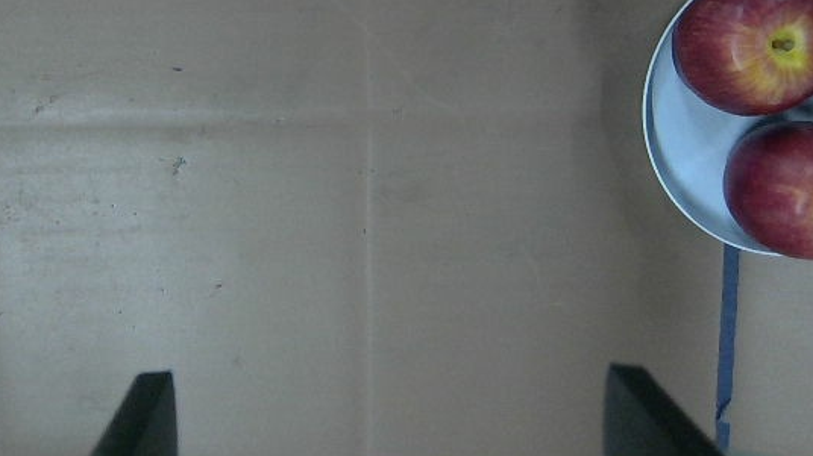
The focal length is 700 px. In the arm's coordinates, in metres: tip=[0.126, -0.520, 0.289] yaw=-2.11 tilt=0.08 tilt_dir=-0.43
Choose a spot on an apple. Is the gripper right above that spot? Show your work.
Apple: pixel (743, 40)
Where the gripper would land: (361, 213)
Error right in the picture ~ 0.196 m
Error up in the picture ~ 0.096 m
Picture right, in the arm's axes = (cos(yaw), sin(yaw)) = (cos(-2.11), sin(-2.11)) = (-0.513, -0.858)
Picture up, in the arm's axes = (-sin(yaw), cos(yaw)) = (0.858, -0.513)
Move = error right * picture right + error up * picture up = 0.196 * (-0.513, -0.858) + 0.096 * (0.858, -0.513) = (-0.018, -0.217) m
New position = tip + move = (0.126, -0.520) + (-0.018, -0.217) = (0.108, -0.737) m
Length of the move = sqrt((-0.018)**2 + (-0.217)**2) = 0.218 m
Lined up (within 0.02 m)? 0.218 >= 0.02, so no
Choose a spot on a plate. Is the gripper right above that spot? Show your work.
Plate: pixel (689, 135)
Where the gripper would land: (361, 213)
Error right in the picture ~ 0.199 m
Error up in the picture ~ 0.046 m
Picture right, in the arm's axes = (cos(yaw), sin(yaw)) = (cos(-2.11), sin(-2.11)) = (-0.513, -0.858)
Picture up, in the arm's axes = (-sin(yaw), cos(yaw)) = (0.858, -0.513)
Move = error right * picture right + error up * picture up = 0.199 * (-0.513, -0.858) + 0.046 * (0.858, -0.513) = (-0.063, -0.194) m
New position = tip + move = (0.126, -0.520) + (-0.063, -0.194) = (0.063, -0.714) m
Length of the move = sqrt((-0.063)**2 + (-0.194)**2) = 0.204 m
Lined up (within 0.02 m)? 0.204 >= 0.02, so no
